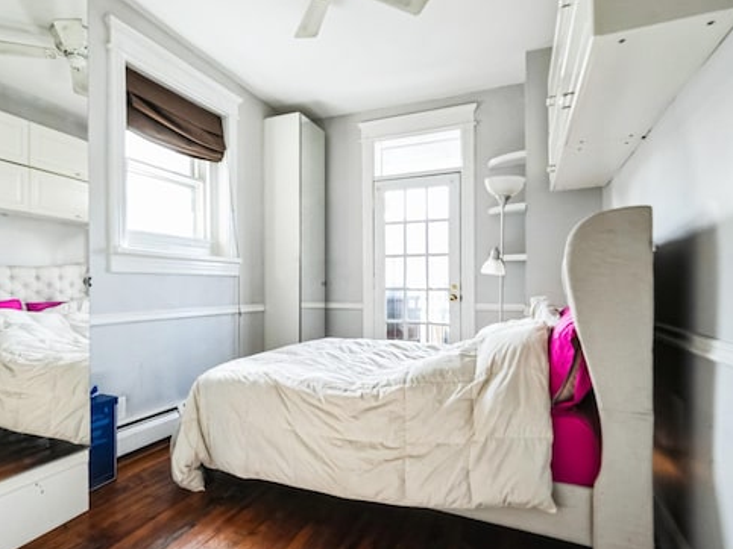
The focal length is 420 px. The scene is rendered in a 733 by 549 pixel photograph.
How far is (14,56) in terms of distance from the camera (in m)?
1.62

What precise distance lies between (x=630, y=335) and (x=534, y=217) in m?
1.92

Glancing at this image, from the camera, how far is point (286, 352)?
240cm

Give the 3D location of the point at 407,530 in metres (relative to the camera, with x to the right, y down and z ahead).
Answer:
(0.17, 1.07, 1.73)

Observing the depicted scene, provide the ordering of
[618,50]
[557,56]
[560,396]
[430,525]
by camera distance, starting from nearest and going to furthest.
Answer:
[618,50]
[560,396]
[430,525]
[557,56]

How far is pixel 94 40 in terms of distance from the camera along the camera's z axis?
91.4 inches

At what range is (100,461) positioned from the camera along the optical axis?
2037 millimetres

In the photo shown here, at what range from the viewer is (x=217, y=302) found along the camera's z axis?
129 inches

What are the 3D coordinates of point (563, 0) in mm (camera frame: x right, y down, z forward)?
(803, -1125, 1823)

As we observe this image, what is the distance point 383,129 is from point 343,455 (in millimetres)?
3268

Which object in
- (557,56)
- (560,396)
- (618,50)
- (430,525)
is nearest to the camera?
(618,50)

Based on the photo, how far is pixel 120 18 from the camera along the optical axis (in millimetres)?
2470

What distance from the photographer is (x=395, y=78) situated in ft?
11.6

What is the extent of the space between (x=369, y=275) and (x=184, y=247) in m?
1.77

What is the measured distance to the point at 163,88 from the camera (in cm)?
287

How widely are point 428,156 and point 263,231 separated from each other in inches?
68.6

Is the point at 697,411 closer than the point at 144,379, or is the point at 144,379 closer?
the point at 697,411

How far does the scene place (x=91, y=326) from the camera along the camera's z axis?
2227 millimetres

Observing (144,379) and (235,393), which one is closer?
(235,393)

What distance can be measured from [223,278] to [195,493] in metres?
1.77

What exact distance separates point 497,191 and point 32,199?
2703 millimetres

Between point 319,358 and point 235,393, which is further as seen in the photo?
point 319,358

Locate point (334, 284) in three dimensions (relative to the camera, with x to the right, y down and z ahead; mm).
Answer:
(-339, 104, 4267)
